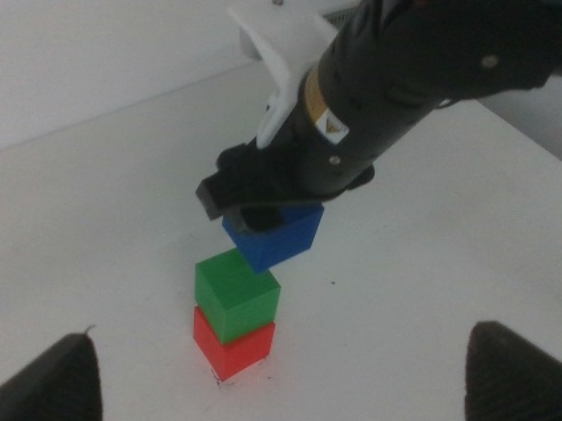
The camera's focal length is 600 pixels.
**For the log: distance between point (89, 282) and point (306, 83)?
Options: 171.0 centimetres | 78.0 centimetres | 16.2 centimetres | 35.5 centimetres**
35.5 centimetres

**Work out how far point (59, 225) is from point (465, 112).
Options: 27.3 centimetres | 50.6 centimetres**
50.6 centimetres

**Estimate how far from the lens point (465, 112) is.
Options: 77.0 centimetres | 42.0 centimetres**
77.0 centimetres

